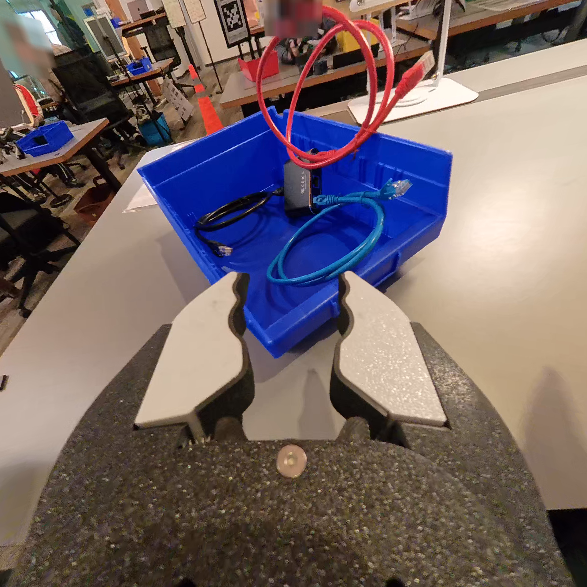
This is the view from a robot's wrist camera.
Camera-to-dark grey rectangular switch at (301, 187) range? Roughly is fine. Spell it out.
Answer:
Thirty-one centimetres
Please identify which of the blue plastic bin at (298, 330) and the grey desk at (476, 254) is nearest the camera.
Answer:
The blue plastic bin
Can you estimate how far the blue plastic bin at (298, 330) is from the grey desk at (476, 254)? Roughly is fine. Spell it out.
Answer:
Twenty-one centimetres
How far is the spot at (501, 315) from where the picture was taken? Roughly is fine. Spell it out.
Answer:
Twenty-one centimetres
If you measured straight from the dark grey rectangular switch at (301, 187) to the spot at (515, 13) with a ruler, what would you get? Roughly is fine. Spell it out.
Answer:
One hundred ninety-four centimetres
